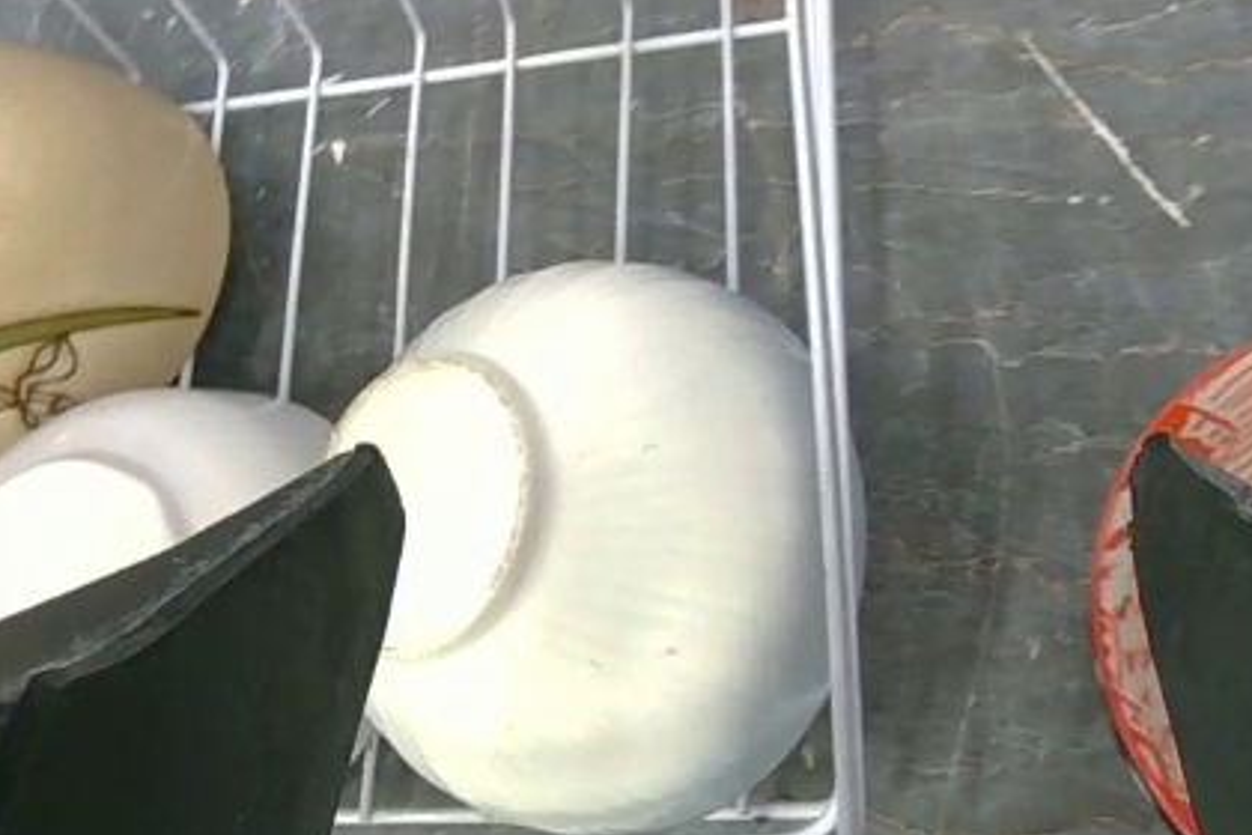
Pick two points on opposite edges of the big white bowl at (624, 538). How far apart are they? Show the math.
Real size ≈ 10.9 cm
Opposite edges: (558, 266), (603, 833)
Apparent size = √((603 − 558)² + (833 − 266)²) = 569 px
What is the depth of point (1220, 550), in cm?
12.0
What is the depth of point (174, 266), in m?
0.325
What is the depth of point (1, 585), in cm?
26.9
